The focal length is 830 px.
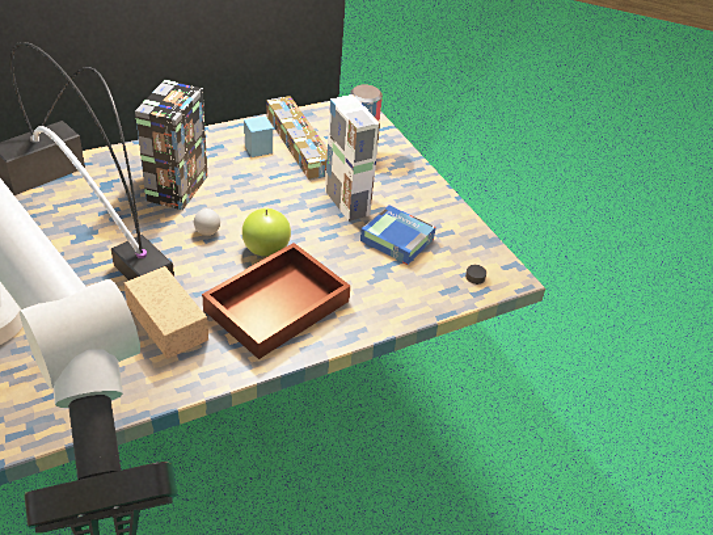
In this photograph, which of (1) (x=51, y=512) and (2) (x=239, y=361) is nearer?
(1) (x=51, y=512)

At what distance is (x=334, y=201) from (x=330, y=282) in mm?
208

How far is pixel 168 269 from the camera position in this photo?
1.183m

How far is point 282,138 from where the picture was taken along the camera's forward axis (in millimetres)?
1486

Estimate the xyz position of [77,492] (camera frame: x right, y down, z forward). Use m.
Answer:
(-0.263, 0.213, 0.784)

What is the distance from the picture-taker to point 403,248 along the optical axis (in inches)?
49.49

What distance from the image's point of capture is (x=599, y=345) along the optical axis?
2.054 metres

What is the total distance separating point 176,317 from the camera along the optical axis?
1.090 metres

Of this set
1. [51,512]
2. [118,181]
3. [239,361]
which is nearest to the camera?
[51,512]

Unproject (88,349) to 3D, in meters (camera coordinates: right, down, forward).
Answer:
(-0.265, 0.081, 0.823)

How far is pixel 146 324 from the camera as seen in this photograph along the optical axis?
111.8cm

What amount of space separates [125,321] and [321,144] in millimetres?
668

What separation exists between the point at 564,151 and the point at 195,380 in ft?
6.237

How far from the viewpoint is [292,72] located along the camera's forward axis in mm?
1676

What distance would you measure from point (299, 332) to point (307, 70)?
0.728m

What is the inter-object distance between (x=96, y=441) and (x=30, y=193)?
653 mm

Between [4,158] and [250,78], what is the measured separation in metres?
0.528

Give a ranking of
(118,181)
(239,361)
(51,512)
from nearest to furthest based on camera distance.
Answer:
(51,512)
(239,361)
(118,181)

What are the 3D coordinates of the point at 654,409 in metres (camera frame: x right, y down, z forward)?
(0.688, 0.328, 1.916)

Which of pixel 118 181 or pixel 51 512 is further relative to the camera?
pixel 118 181

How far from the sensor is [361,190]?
1.305 m

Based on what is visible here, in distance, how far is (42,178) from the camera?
4.392 ft
